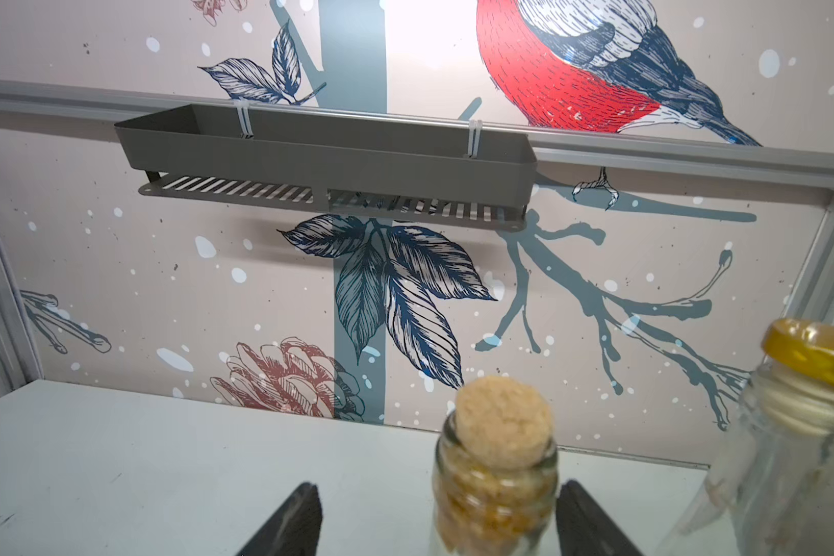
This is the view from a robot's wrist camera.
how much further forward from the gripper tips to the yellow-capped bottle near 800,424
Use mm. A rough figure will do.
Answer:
Approx. 21 millimeters.
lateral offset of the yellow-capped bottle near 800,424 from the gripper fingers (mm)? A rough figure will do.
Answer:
Just about 116 millimeters to the right.
